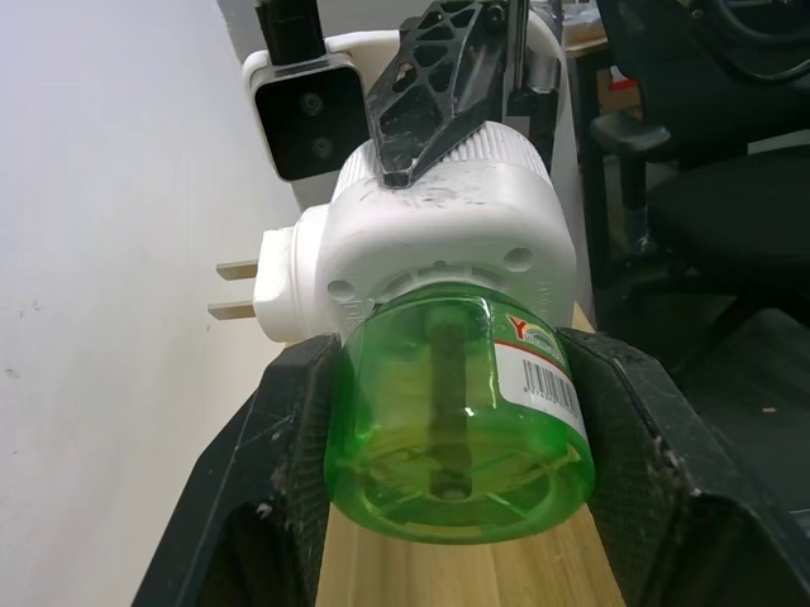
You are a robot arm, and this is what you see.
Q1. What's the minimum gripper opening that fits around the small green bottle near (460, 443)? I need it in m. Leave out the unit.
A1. 0.038

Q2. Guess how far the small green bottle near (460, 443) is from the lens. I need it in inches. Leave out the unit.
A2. 2.7

